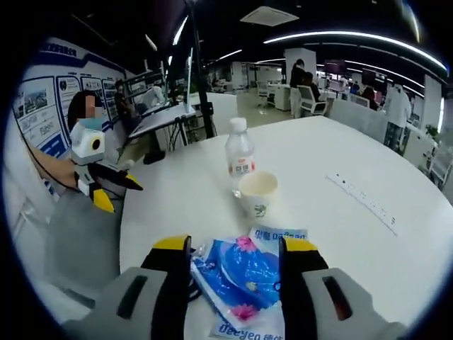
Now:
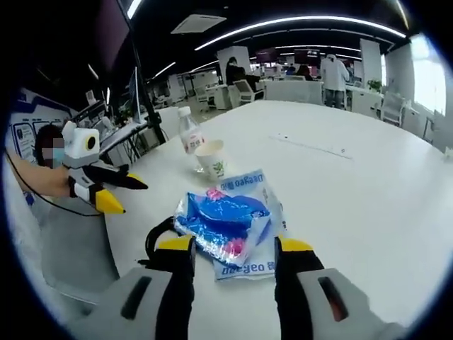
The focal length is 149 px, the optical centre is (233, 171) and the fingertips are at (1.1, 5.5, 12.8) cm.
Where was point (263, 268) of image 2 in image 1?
[259, 338]
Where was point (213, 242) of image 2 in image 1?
[223, 300]
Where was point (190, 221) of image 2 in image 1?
[207, 267]
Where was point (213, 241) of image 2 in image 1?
[223, 299]
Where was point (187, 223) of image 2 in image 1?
[203, 268]
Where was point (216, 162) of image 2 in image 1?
[260, 204]
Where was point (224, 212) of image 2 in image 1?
[246, 276]
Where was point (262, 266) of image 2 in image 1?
[258, 336]
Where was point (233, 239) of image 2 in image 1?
[244, 305]
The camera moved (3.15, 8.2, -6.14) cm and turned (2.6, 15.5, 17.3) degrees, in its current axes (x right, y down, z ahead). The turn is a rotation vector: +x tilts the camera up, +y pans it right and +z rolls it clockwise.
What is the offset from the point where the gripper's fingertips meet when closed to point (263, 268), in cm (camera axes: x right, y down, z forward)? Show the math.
Match in image 1: (259, 338)
Lens distortion: too large to triangulate
Depth ≈ 16.1 cm
Right of the camera ≈ 3.9 cm
Down from the camera ≈ 12.5 cm
From the fingertips = (right, down, depth) − fingertips = (3.9, 12.5, 16.1) − (1.1, 5.5, 12.8) = (2.8, 7.0, 3.3) cm
Is that point where the fingertips would close? no
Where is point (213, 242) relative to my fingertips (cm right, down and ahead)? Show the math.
Match in image 1: (223, 300)
Lens distortion: too large to triangulate
Depth ≈ 20.1 cm
Right of the camera ≈ -3.0 cm
Down from the camera ≈ 10.4 cm
From the fingertips = (right, down, depth) − fingertips = (-3.0, 10.4, 20.1) − (1.1, 5.5, 12.8) = (-4.1, 4.9, 7.3) cm
Is that point where the fingertips would close? no
